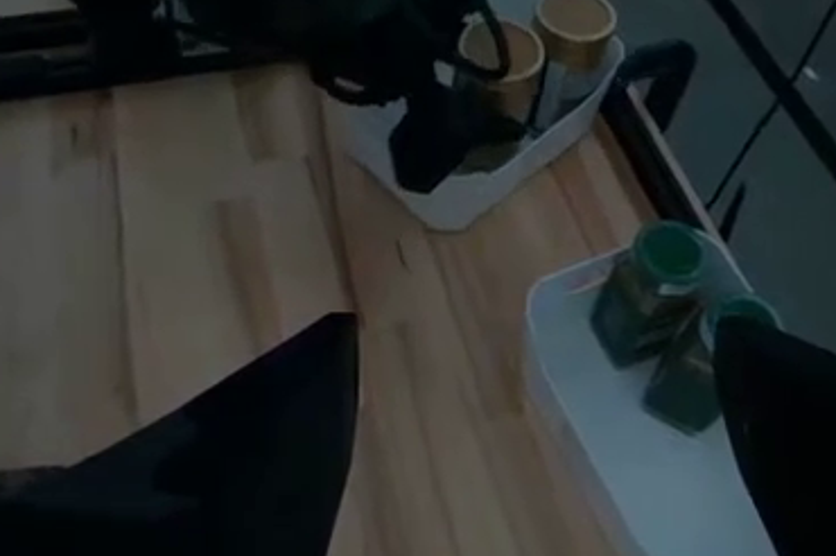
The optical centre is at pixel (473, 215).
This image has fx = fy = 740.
Operator: Along the camera's axes (x right, y forward, z up), how many m is the green jar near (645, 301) from the gripper's fingertips in x, in y, and in z? Make each value positive if it lies on that axis's positive side of the fingertips.
Robot: 0.089, 0.322, -0.033
